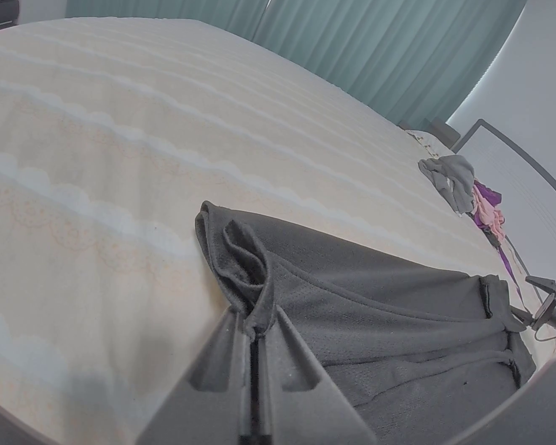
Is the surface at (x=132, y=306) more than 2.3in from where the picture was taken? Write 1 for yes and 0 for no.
1

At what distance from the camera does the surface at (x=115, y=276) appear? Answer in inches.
Around 3.4in.

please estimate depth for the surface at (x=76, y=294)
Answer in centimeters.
Around 7.1cm.

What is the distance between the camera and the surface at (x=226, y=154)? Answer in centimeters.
Around 18.1cm.

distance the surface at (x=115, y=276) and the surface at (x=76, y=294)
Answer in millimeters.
Around 20mm.

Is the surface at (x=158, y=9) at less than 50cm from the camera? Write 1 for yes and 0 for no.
0

